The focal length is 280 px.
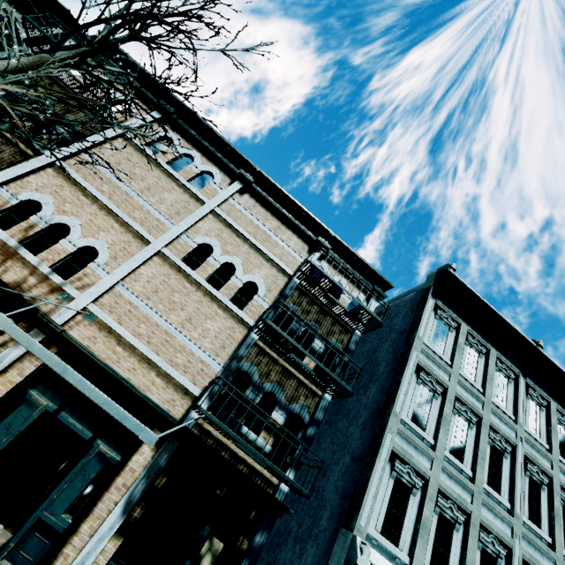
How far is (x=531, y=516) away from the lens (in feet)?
29.7

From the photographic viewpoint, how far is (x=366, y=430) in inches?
348

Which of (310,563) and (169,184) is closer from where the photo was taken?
(310,563)

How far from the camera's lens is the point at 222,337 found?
8.35 m

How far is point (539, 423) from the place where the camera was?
11062 millimetres

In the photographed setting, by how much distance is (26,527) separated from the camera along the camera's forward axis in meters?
5.43

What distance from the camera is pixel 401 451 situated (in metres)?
7.93

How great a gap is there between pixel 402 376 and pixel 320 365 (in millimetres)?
3230

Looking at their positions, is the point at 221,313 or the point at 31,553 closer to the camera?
the point at 31,553

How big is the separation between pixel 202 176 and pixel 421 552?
43.0ft

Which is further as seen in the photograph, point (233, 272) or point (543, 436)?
point (543, 436)

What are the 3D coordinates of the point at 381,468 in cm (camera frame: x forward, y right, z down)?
(752, 264, 495)

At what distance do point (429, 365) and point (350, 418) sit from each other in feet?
10.8

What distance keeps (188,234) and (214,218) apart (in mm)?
1198

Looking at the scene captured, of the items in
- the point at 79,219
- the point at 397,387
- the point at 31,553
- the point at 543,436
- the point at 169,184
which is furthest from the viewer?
the point at 543,436

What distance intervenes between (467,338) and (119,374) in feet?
39.9

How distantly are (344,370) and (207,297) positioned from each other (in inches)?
199

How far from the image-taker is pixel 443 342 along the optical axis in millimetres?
10773

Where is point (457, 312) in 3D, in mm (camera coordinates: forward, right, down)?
(11648, 7226, 1256)

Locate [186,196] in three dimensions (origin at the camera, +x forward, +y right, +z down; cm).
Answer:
(989, -335, -301)

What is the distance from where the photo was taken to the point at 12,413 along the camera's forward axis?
6039 millimetres

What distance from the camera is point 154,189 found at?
9.50 m

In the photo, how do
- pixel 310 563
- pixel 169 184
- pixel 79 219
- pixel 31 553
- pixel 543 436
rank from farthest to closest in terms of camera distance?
pixel 543 436, pixel 169 184, pixel 79 219, pixel 310 563, pixel 31 553
